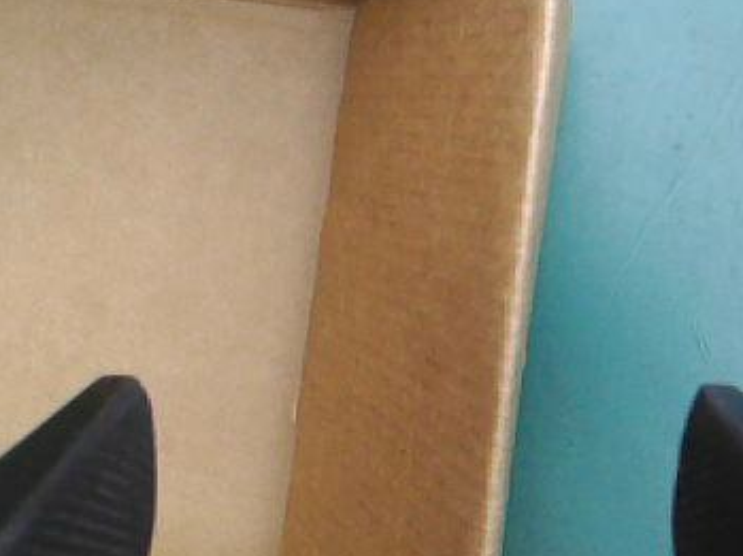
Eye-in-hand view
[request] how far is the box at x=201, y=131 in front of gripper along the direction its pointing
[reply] Approximately 0.200 metres.
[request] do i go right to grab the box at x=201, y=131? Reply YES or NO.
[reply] NO.
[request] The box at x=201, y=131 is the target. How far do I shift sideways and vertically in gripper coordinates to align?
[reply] Left: 0.064 metres, down: 0.026 metres.
